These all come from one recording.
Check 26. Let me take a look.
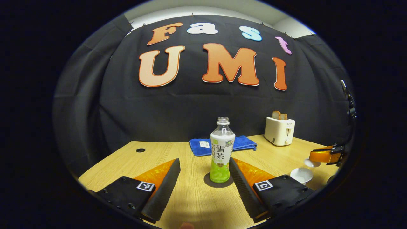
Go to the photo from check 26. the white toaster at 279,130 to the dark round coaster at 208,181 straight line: 0.489 metres
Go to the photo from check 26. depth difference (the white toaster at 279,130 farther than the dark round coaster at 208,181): 0.188 metres
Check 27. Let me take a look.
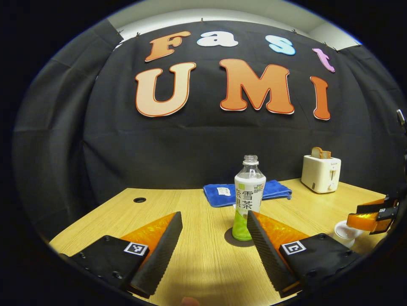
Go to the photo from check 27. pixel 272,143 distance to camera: 0.601 metres
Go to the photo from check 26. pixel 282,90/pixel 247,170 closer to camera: pixel 247,170
